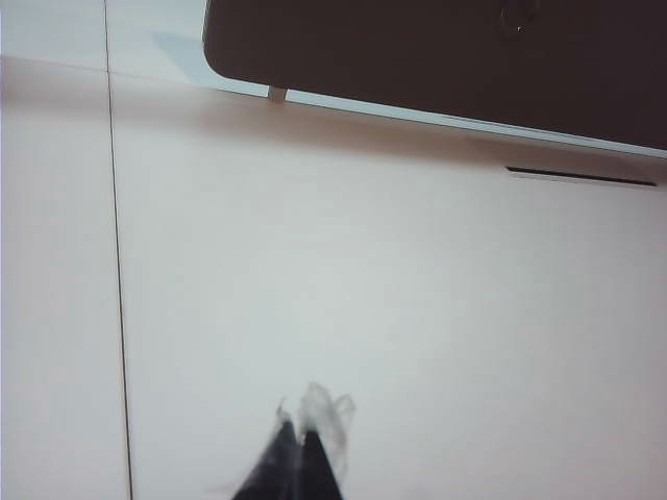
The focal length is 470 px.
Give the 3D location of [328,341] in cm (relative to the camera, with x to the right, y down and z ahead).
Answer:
(-0.9, 6.1, 32.0)

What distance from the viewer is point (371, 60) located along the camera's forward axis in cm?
62.9

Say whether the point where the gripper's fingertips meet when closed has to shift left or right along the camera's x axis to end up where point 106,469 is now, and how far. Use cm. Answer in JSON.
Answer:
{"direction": "left", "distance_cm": 9.9}

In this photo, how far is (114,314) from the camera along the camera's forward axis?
0.286 metres

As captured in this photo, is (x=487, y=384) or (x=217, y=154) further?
(x=217, y=154)

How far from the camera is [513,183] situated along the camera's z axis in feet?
2.143

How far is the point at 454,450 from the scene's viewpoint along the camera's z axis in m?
0.282

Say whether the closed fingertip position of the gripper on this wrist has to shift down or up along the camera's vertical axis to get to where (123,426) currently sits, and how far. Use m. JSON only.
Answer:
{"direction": "down", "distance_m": 0.049}

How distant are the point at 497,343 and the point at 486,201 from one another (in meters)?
0.251

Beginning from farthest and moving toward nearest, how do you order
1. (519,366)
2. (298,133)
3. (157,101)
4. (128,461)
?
(298,133)
(157,101)
(519,366)
(128,461)

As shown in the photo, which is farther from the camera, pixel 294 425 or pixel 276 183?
pixel 276 183

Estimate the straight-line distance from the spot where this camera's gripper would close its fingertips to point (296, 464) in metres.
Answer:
0.168

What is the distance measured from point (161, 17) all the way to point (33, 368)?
68.5cm

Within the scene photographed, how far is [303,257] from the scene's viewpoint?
0.385 metres

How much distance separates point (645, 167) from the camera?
3.032 ft

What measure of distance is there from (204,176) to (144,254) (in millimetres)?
125

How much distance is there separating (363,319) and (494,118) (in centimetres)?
55.1

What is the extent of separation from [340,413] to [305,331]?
0.207 ft

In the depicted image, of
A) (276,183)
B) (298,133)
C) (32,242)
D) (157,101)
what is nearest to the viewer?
(32,242)

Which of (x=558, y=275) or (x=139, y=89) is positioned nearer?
(x=558, y=275)

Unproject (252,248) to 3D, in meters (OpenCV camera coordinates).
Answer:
(-0.071, -0.002, 0.375)

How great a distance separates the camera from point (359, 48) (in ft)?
2.007

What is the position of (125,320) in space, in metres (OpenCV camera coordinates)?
(-0.130, 0.041, 0.285)

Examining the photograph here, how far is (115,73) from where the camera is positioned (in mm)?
549

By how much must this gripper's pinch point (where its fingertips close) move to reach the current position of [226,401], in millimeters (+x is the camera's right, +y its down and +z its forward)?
(-55, 45, 168)

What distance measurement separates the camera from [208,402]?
10.18 inches

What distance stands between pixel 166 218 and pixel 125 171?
0.232 feet
